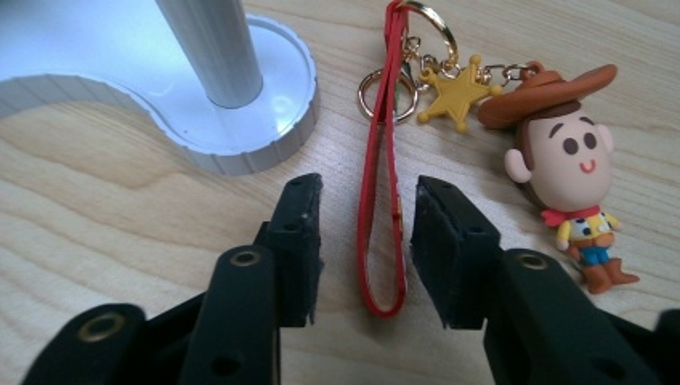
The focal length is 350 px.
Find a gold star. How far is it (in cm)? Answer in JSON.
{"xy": [461, 92], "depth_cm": 12.3}
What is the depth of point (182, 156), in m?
0.124
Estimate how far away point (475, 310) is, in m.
0.076
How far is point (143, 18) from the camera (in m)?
0.130
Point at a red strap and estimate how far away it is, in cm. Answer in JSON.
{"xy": [384, 114], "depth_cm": 12.6}
